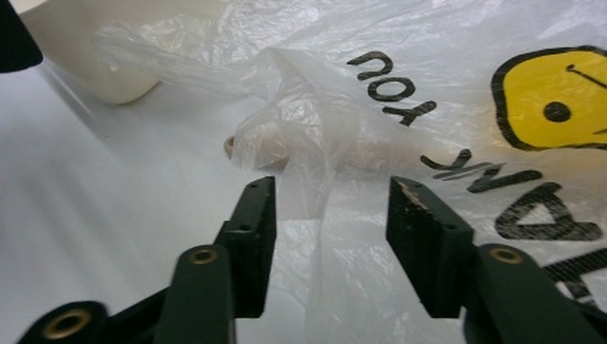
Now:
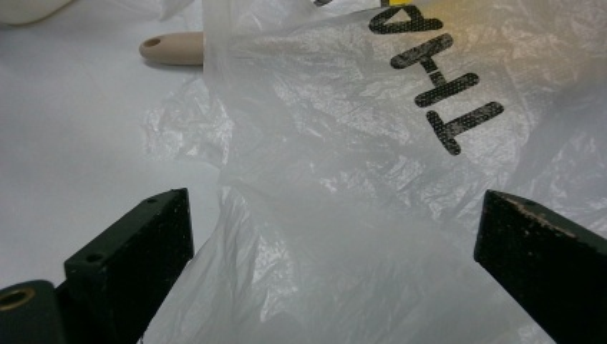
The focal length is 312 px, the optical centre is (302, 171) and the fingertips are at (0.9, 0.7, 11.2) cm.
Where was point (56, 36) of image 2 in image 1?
[151, 117]
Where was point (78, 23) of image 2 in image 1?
[167, 106]
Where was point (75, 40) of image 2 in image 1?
[165, 124]
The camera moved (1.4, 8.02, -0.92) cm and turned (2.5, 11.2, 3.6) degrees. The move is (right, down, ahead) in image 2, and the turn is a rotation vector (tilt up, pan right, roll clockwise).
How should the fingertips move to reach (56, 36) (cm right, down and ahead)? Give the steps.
Same point in image 1: (151, 117)
Lens distortion: small
Corrected for the turn = (151, 117) rotated by (-2.5, -11.2, -3.6) degrees = (65, 138)
Shift in y = 138 - 36 = 102 px
Pixels from centre = 138 - 171 = -33 px
Depth = (focal length * move down - pixels from centre * move ahead) / shift = (312 * 8.02 - (-33) * (-0.92)) / 102 = (2502.24 - 30.36) / 102 = 2471.88 / 102 = 24.2 cm
Right of the camera ~ -19.3 cm
Down from the camera ~ -10.6 cm
From the fingertips = (right, down, depth) - fingertips = (-19.3, -10.6, 24.2) - (0.9, 0.7, 11.2) = (-20.2, -11.3, 13.0) cm
If I closed now, would that point be between the fingertips? no
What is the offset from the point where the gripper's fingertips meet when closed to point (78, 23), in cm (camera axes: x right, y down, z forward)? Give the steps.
Same point in image 1: (167, 106)
Lens distortion: small
Corrected for the turn = (167, 106) rotated by (-2.5, -11.2, -3.6) degrees = (84, 125)
Shift in y = 125 - 23 = 102 px
Pixels from centre = 125 - 171 = -46 px
Depth = (focal length * move down - pixels from centre * move ahead) / shift = (312 * 8.02 - (-46) * (-0.92)) / 102 = (2502.24 - 42.32) / 102 = 2459.92 / 102 = 24.1 cm
Right of the camera ~ -17.6 cm
Down from the camera ~ -11.6 cm
From the fingertips = (right, down, depth) - fingertips = (-17.6, -11.6, 24.1) - (0.9, 0.7, 11.2) = (-18.5, -12.3, 12.9) cm
If I closed now, would that point be between the fingertips? no
